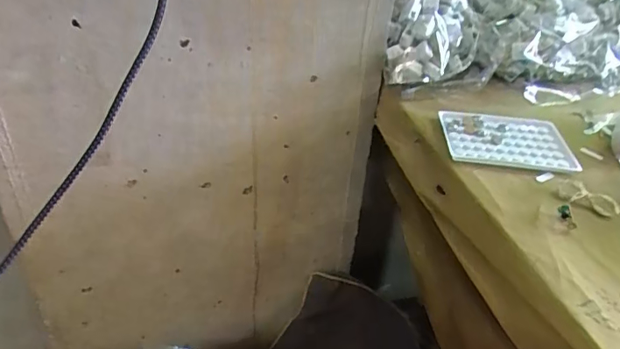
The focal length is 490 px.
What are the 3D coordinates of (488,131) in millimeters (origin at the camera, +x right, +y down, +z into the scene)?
(206, -50, 571)

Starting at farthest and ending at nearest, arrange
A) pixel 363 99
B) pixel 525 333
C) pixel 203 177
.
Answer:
pixel 363 99
pixel 203 177
pixel 525 333

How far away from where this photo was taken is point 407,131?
1.981 ft

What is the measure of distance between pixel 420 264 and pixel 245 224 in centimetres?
24.3

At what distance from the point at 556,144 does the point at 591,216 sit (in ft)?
0.429

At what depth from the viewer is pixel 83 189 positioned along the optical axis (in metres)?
0.571

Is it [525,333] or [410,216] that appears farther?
[410,216]

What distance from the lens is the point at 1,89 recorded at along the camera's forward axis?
1.545 feet

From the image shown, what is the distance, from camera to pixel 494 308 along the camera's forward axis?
399mm

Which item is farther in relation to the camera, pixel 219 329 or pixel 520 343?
pixel 219 329

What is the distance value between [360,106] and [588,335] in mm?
408

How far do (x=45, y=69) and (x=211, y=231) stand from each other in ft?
0.970

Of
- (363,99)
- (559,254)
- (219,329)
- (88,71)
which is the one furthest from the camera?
(219,329)

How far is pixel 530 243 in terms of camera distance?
1.368ft

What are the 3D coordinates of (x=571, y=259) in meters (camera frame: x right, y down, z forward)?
(0.213, 0.069, 0.403)

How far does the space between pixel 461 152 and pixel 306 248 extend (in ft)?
1.028

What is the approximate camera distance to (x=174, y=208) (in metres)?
0.630

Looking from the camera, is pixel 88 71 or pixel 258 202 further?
pixel 258 202

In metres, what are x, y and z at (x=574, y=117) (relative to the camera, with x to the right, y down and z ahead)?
(0.342, -0.074, 0.637)

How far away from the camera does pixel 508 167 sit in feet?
1.683

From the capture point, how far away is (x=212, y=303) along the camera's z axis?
752 millimetres

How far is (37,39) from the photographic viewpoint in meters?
0.443

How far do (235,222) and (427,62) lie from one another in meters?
0.334
